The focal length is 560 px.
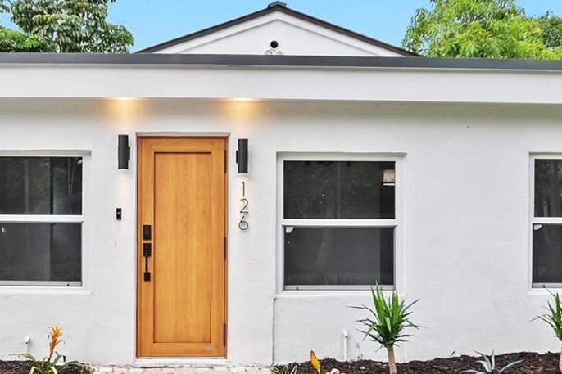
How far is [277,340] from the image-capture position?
547cm

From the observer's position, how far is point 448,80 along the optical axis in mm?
5560

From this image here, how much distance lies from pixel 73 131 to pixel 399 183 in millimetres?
3259

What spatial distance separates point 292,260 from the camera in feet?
18.5

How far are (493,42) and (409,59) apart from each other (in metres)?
18.0

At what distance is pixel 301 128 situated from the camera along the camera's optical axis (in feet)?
18.3

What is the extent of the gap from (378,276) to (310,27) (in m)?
5.56

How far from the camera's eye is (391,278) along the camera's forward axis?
578cm

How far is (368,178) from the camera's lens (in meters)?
5.77

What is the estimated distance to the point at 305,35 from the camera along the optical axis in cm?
995

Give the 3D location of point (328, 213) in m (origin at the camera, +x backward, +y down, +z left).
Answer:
(-5.70, 0.28, -0.45)

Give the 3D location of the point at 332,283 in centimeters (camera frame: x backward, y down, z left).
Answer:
(-570, 100, -49)

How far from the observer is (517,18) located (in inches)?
956

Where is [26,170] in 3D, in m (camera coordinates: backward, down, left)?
(-5.33, -0.15, 2.54)

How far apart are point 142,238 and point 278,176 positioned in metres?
1.47

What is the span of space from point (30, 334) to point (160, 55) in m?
2.95

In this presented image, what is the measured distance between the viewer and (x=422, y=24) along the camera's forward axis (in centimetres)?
2625

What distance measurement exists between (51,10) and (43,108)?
17.1 m
